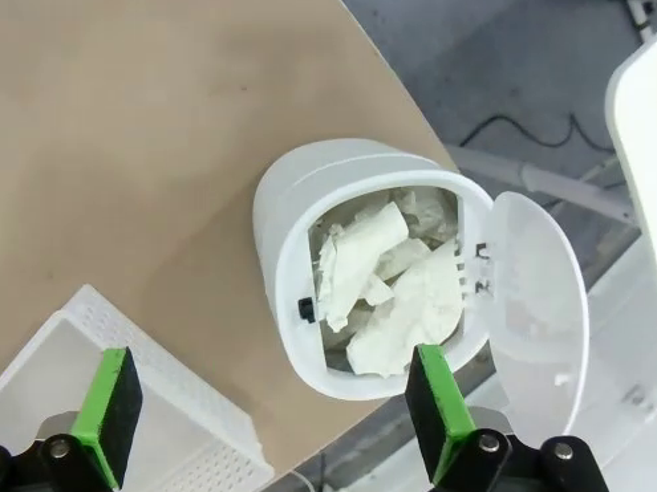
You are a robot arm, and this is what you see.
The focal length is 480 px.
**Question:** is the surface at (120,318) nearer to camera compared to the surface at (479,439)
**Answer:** No

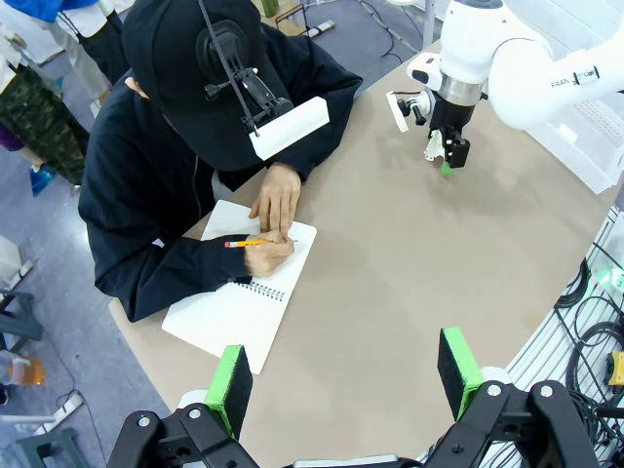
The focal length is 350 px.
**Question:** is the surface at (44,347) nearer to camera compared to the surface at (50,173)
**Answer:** Yes

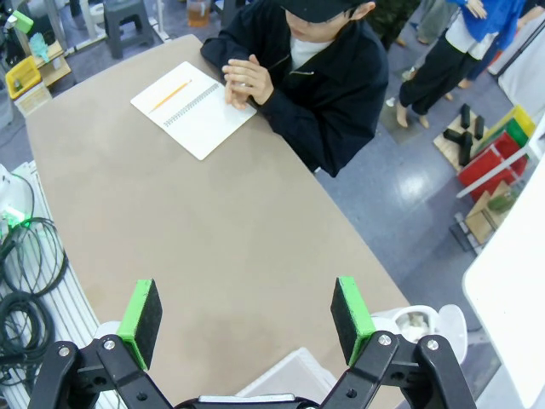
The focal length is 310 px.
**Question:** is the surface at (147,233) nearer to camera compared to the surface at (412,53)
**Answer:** Yes

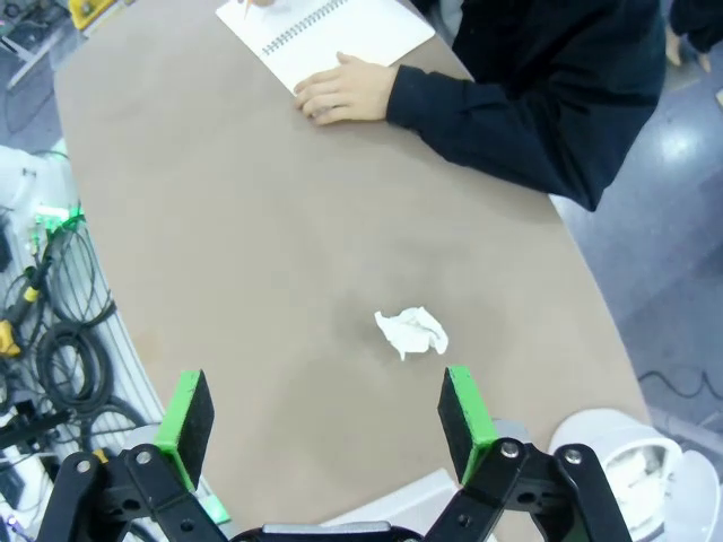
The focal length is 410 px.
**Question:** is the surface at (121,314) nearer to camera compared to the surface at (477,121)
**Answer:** No

